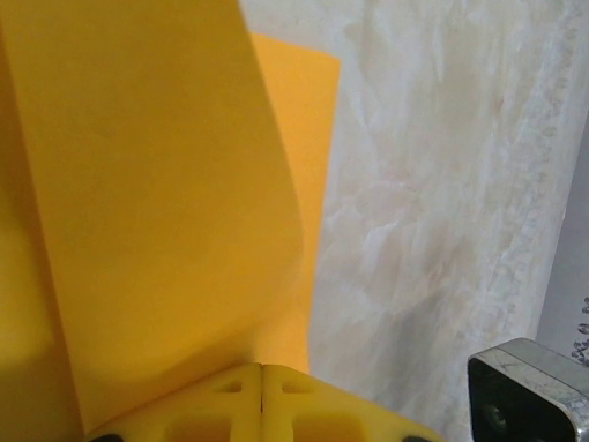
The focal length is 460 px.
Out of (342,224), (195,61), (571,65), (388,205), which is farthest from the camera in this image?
(571,65)

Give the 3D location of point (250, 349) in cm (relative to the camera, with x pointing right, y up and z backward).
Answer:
(-0.9, -2.6, -9.1)

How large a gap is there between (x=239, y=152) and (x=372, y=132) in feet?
0.184

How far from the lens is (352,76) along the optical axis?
10.8 centimetres

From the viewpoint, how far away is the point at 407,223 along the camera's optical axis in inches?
6.03

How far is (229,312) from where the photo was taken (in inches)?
3.26

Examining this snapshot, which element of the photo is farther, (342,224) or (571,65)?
(571,65)

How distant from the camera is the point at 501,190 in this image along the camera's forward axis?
0.848 ft

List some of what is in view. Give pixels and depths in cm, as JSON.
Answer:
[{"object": "paper plane", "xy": [149, 171], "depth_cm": 6.3}]

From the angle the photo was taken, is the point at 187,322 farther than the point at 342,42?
No

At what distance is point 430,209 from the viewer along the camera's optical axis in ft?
0.554

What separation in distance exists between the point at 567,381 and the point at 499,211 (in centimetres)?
13.7

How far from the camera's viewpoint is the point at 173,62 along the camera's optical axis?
0.062 m

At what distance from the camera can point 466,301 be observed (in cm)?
24.2

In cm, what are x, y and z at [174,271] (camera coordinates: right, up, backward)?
(-1.9, -0.8, -7.1)

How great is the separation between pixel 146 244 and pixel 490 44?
0.176m

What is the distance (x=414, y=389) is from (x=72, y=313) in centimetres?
17.3

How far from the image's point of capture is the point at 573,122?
1.457 ft
